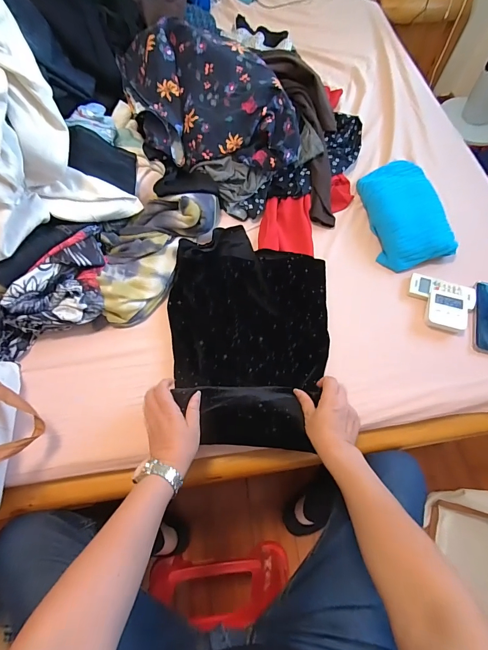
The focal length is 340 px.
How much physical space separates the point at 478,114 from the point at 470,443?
128.6 cm

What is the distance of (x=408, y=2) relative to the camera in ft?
4.070

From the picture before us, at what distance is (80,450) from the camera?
62.1cm

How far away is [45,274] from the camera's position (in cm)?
62.8

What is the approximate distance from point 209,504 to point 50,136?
0.986 meters

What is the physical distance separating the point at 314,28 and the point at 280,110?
637mm

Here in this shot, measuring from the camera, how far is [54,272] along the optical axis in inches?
25.09

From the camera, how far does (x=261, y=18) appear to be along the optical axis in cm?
113.0

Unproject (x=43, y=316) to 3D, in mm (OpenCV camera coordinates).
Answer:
(-379, -17, 634)

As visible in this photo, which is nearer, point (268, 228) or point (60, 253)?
point (60, 253)

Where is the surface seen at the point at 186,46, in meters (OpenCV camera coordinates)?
(-0.133, -0.643, 0.775)

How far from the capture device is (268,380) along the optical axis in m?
0.636

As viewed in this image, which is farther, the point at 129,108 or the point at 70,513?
the point at 129,108

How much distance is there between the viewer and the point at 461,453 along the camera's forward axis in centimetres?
109.5

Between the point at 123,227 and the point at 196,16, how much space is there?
0.656 metres

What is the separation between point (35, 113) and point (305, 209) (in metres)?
0.553

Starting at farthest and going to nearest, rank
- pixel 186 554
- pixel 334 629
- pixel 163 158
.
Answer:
pixel 186 554 → pixel 163 158 → pixel 334 629

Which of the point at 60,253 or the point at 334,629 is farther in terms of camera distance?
the point at 60,253

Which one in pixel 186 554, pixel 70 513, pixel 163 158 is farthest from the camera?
pixel 186 554

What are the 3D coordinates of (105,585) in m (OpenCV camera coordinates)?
(-0.145, 0.274, 0.353)

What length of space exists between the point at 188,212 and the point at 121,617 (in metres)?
0.650

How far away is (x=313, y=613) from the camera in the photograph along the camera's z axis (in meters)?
0.494

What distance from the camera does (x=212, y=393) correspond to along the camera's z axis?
596 millimetres
